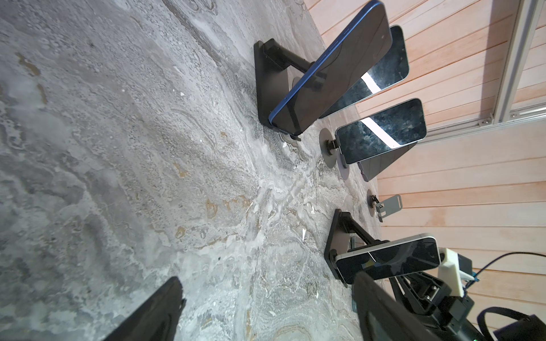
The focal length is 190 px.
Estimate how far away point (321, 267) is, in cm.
32.4
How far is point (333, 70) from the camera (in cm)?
20.6
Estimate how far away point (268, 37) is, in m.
0.305
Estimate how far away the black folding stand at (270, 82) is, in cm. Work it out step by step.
Real size ≈ 9.4 cm
Edge pixels: (257, 111), (286, 49)
Size in pixels = sqrt((286 - 257)^2 + (111 - 49)^2) = 68 px
Depth = focal length * real size / size in pixels = 190 * 9.4 / 68 = 26.3 cm
